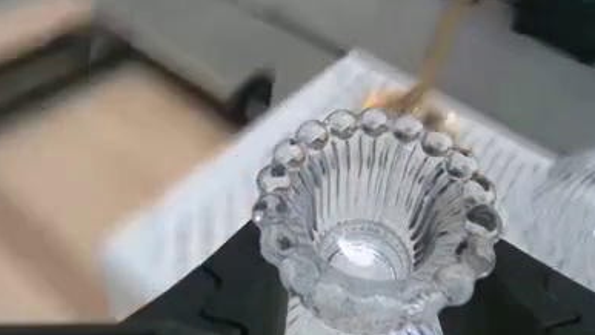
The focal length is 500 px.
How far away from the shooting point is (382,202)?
9.9cm

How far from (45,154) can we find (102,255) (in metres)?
0.279

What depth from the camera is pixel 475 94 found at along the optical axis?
2021 millimetres

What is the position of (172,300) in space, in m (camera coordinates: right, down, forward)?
(-0.016, 0.017, 0.065)

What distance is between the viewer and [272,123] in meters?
0.285

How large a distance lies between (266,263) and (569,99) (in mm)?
2391

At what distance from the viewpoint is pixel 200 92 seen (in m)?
0.524

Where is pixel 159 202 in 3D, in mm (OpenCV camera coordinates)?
(-65, 16, 238)

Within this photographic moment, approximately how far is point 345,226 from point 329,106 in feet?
0.679

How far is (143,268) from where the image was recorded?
0.219 m

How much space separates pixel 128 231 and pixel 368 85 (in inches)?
6.99

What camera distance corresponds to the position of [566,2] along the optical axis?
7.390 feet

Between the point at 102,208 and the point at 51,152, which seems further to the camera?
the point at 51,152

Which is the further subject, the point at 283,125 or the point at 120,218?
the point at 120,218

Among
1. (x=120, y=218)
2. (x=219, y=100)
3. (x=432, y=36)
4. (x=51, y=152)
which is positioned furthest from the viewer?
(x=432, y=36)

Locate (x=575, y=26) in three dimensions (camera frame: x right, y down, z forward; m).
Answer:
(1.330, -0.671, 2.301)

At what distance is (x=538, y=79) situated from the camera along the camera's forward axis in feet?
7.176

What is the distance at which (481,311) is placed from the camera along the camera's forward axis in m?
0.074

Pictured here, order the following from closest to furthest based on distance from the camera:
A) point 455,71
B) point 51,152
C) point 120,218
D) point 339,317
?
1. point 339,317
2. point 120,218
3. point 51,152
4. point 455,71

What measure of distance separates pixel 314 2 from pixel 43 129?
1.988 m

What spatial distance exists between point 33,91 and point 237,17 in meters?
1.717

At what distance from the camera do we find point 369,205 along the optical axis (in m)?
0.100
